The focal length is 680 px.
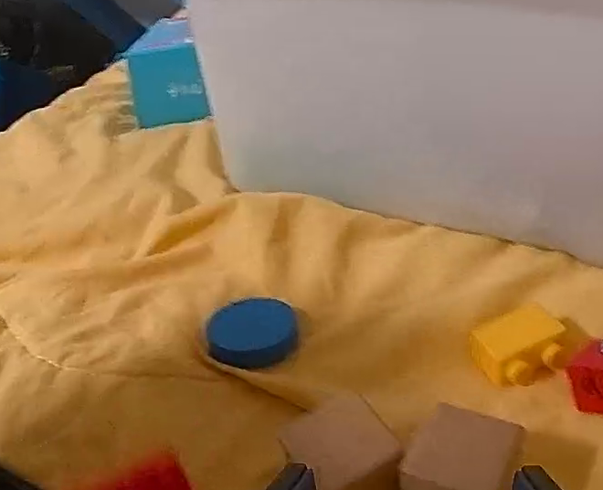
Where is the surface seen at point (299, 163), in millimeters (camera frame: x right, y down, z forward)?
(-2, -41, 345)

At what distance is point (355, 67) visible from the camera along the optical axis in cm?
29.3

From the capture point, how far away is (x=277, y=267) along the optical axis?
30.8 centimetres

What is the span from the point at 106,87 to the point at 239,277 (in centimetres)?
29.2

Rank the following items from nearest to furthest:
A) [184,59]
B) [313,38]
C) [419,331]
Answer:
[419,331] < [313,38] < [184,59]

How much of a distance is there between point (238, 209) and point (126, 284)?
6.5 centimetres

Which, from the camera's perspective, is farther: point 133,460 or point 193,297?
point 193,297

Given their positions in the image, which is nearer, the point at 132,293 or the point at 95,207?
the point at 132,293

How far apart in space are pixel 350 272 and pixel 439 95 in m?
0.086

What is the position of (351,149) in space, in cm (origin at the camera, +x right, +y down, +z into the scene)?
(2.3, -4.5, 32.2)

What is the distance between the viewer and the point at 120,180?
0.396 m

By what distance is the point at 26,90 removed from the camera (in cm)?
79.8

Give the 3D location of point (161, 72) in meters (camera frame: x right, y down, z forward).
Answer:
(-0.100, -0.121, 0.462)

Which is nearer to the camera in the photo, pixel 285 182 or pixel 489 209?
pixel 489 209

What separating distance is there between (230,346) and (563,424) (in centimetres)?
12.8

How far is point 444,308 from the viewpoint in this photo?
273 millimetres

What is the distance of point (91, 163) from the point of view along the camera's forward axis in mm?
427

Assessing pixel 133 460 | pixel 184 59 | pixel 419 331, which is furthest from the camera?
pixel 184 59

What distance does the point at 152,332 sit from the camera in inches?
11.46

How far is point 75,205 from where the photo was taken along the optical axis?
387mm

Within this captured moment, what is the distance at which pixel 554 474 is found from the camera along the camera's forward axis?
194 millimetres

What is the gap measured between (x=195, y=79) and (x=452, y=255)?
0.246 meters

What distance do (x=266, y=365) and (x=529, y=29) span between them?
163mm
